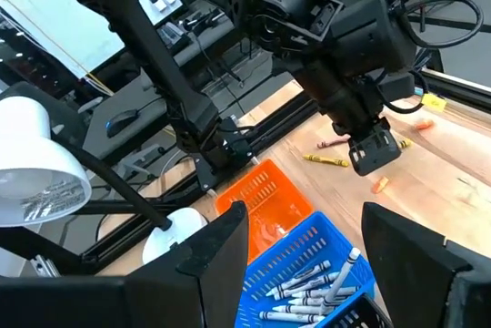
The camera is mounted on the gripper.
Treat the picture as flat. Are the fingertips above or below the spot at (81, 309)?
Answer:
above
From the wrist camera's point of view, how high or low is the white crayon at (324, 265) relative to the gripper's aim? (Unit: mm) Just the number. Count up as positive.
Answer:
-190
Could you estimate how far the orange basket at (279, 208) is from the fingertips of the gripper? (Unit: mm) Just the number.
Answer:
368
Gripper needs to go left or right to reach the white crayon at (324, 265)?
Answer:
right
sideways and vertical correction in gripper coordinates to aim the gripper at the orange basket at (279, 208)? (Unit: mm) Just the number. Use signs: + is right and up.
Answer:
(-15, -176)
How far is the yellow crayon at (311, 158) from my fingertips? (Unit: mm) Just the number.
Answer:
413
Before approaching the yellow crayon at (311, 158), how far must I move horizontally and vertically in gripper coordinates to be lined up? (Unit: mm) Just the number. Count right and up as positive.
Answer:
(40, -117)
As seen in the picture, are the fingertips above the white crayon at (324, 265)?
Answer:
yes
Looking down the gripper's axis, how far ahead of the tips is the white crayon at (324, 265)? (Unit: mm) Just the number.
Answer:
201
